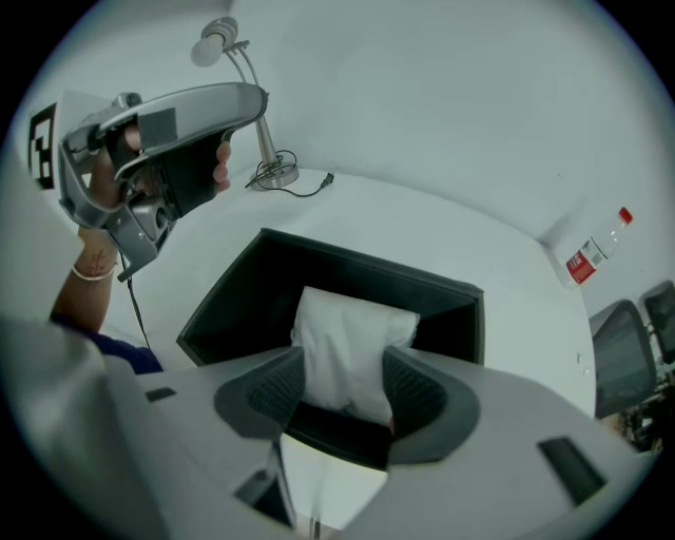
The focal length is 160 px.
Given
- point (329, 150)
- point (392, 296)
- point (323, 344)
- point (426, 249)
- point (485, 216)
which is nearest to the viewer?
point (323, 344)

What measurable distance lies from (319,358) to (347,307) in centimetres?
4.0

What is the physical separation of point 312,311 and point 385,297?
2.49 inches

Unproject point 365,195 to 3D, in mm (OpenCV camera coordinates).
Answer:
(59, -171, 353)

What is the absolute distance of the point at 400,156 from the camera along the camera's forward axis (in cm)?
34.1

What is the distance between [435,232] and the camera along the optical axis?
10.76 inches

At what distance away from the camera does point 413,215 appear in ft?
0.994

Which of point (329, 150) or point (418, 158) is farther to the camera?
point (329, 150)

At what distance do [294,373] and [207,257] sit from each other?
321 millimetres

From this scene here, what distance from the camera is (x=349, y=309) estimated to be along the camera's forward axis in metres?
0.108

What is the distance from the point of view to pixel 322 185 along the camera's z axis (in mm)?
374

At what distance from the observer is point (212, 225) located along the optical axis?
1.101 ft

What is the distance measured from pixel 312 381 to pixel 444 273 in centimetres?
23.2

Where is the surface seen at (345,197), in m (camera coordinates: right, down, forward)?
(0.012, -0.164, 0.351)

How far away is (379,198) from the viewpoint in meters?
0.342

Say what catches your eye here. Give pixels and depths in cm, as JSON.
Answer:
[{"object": "tissues", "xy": [353, 327], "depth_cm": 10.5}]

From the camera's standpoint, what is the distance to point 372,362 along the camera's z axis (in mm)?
96

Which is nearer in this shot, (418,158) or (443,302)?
(443,302)
